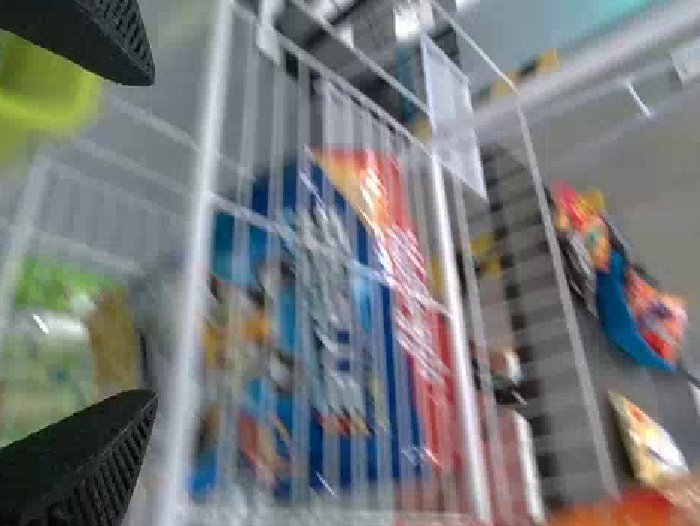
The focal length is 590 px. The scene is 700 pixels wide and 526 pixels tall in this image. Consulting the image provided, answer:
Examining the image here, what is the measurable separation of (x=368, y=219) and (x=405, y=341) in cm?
10.3

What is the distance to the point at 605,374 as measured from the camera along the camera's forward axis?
128.2 cm

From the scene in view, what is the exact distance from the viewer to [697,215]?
5.244ft

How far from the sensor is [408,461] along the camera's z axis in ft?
1.417

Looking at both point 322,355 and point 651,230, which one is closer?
point 322,355

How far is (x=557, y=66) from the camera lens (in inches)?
19.28

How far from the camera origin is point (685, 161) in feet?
4.846

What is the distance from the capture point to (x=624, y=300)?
1.353 m

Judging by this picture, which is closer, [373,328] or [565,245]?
[373,328]

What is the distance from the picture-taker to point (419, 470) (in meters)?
0.432

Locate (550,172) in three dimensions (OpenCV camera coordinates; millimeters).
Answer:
(614, -279, 1750)

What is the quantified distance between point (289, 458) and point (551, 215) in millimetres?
1004

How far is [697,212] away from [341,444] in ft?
5.084

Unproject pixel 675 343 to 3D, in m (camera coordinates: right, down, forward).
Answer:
(0.806, 0.201, 1.405)

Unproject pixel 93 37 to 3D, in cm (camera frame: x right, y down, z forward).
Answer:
(-5.9, -5.2, 13.7)

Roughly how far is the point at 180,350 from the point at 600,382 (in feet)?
3.844

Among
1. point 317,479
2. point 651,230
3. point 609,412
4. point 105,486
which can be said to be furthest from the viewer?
point 651,230

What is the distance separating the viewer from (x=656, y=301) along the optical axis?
1.380 metres

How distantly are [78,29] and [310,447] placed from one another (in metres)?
0.347

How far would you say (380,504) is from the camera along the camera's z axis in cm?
41.9

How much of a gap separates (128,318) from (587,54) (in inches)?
17.57

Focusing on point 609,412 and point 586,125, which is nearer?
point 609,412

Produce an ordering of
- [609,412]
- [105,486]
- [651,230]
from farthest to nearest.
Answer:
[651,230], [609,412], [105,486]
